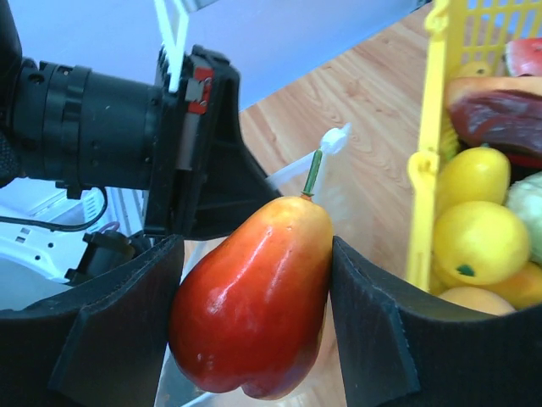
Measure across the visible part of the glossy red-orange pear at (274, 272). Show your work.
Actual size ~ 5.1 cm
Opposite edges: (200, 261), (329, 281)
Size in the image = sqrt((329 - 200)**2 + (281 - 261)**2) = 131 px
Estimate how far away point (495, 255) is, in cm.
29.1
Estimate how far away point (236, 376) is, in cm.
10.8
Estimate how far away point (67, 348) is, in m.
0.062
